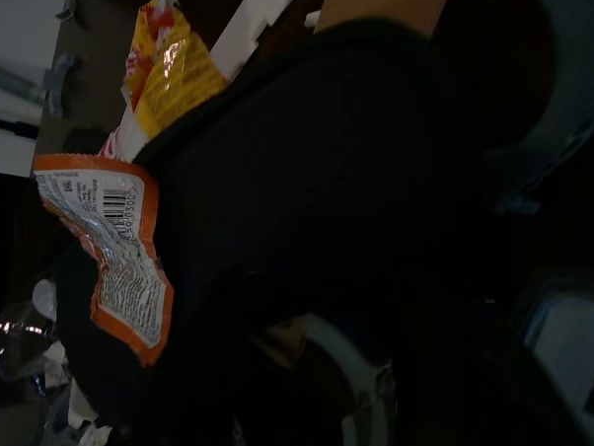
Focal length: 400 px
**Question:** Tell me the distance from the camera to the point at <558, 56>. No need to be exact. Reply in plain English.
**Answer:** Its depth is about 4 inches.

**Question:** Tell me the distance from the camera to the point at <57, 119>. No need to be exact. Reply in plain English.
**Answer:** Its depth is about 17 inches.

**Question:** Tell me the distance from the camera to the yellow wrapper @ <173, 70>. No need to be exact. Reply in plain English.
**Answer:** Its depth is about 7 inches.

